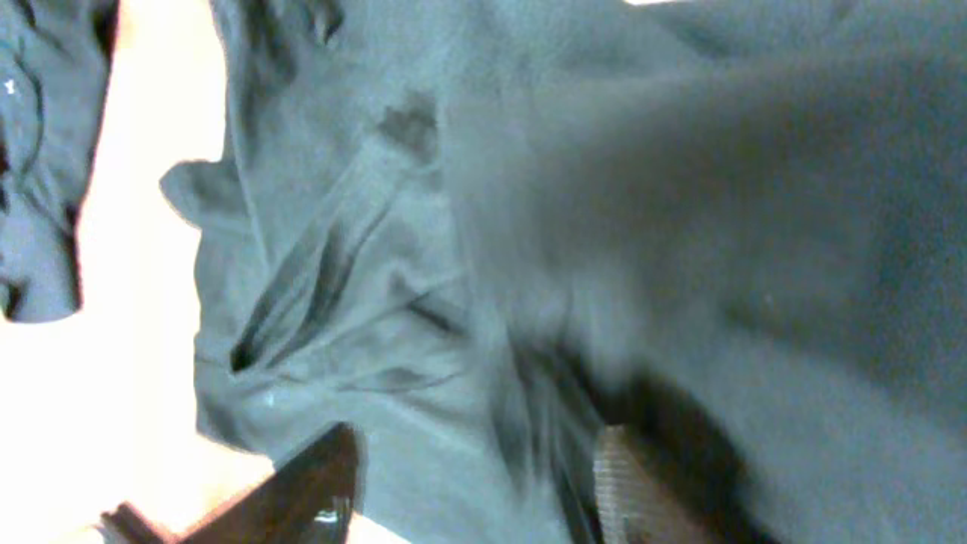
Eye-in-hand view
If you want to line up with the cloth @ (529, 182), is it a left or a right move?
right

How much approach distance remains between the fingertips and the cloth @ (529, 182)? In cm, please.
about 10 centimetres

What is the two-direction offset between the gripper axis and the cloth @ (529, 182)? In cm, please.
2 centimetres right, 3 centimetres up

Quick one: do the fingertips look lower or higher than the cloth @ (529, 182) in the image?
lower

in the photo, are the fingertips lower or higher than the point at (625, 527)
higher

